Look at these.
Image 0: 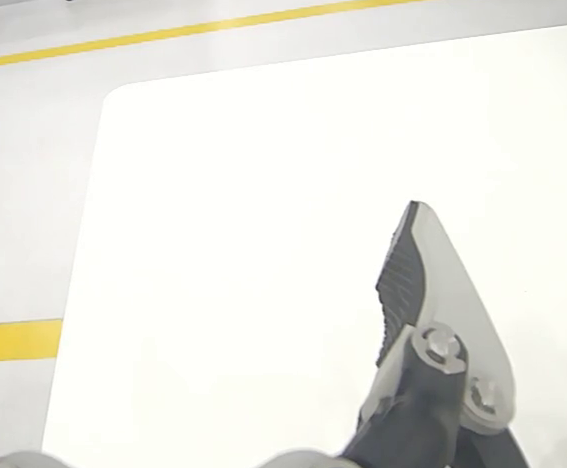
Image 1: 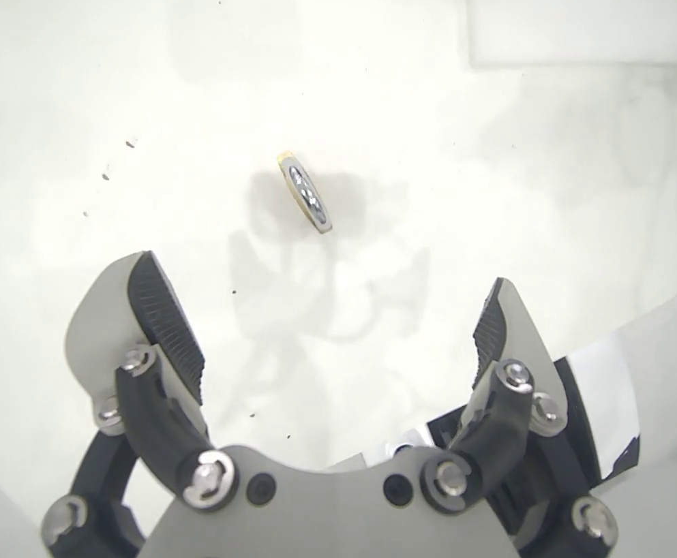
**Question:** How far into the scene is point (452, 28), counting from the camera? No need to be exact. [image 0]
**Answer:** approx. 1.9 meters

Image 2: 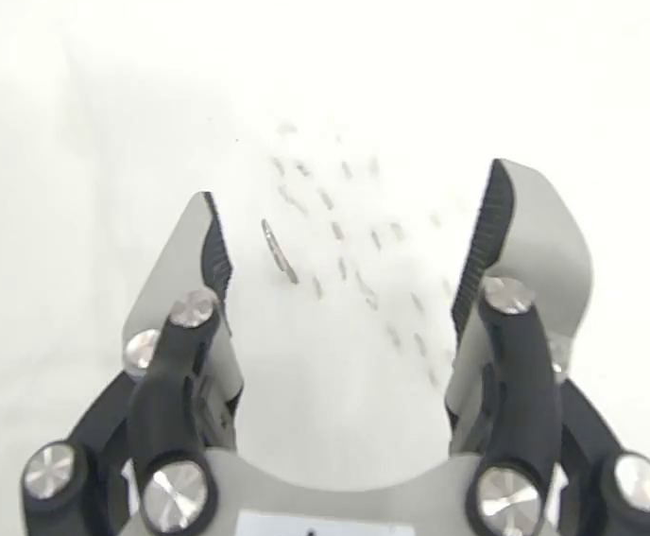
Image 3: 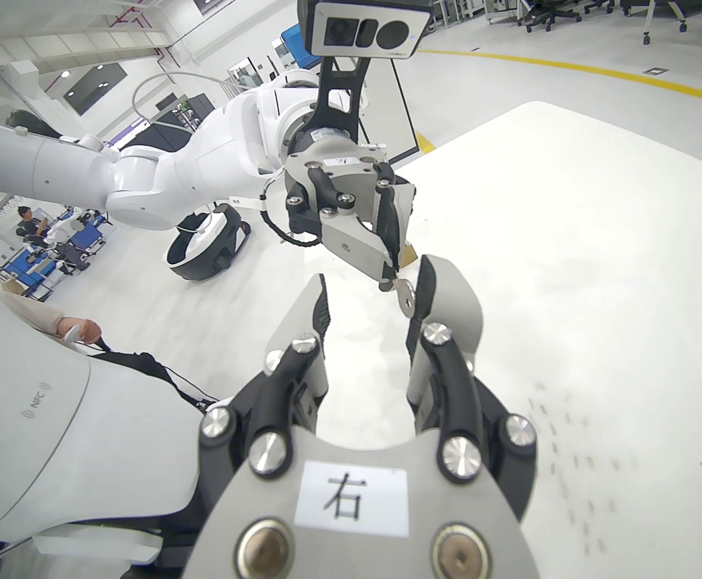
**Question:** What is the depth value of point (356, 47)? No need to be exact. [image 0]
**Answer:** approx. 1.9 meters

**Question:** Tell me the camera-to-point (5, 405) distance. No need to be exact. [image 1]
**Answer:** approx. 0.2 meters

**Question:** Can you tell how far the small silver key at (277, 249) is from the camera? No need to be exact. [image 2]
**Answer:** approx. 0.2 meters

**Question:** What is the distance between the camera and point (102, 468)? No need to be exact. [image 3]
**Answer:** approx. 0.3 meters

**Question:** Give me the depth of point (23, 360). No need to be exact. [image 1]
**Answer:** approx. 0.2 meters

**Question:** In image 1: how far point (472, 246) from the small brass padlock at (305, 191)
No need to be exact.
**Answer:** approx. 0.1 meters

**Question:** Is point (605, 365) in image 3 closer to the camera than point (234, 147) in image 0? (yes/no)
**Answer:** yes

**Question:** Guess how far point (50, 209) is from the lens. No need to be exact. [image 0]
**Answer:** approx. 1.4 meters

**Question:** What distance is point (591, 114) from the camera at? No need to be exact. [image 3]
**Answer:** approx. 1.6 meters

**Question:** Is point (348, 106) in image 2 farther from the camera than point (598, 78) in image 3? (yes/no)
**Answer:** no

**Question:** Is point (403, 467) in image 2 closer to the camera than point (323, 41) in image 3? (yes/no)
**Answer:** no

